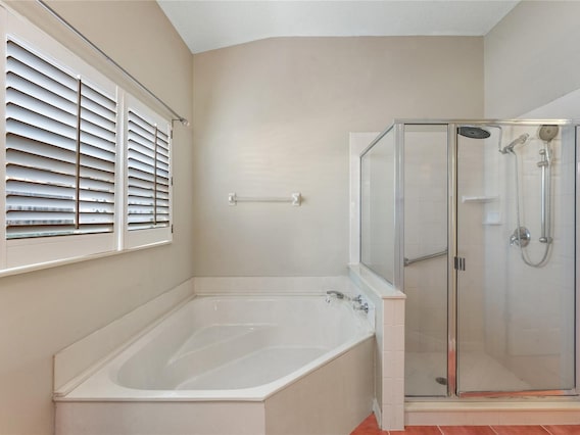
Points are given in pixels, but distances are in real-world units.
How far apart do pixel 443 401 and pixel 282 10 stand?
285 cm

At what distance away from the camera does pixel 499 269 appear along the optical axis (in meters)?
2.06

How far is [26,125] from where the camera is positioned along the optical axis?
3.86ft

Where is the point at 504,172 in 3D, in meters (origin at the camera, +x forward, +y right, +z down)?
(2.06, 1.41, -0.30)

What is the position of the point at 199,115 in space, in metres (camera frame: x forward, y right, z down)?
(2.88, -0.79, -0.90)

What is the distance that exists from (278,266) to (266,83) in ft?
5.29

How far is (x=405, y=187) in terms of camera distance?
207cm

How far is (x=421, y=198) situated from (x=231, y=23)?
1.97 meters

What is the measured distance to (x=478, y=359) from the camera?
1945mm

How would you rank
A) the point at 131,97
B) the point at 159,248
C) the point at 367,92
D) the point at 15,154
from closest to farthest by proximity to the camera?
1. the point at 15,154
2. the point at 131,97
3. the point at 159,248
4. the point at 367,92

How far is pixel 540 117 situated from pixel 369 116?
1228 mm

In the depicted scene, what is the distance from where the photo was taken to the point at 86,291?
1521 millimetres

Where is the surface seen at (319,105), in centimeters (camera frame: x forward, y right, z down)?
(282, 26, -98)

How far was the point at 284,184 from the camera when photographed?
283cm

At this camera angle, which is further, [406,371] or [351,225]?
[351,225]

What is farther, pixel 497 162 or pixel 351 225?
pixel 351 225

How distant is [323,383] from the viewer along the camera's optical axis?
1.60m

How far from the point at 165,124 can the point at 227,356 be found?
174cm

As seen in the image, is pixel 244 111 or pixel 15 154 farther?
pixel 244 111

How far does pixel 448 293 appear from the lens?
1978 millimetres

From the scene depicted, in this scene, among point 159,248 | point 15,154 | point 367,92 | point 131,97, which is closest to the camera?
point 15,154

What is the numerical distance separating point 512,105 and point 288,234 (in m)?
2.03

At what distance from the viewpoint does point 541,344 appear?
1955 mm
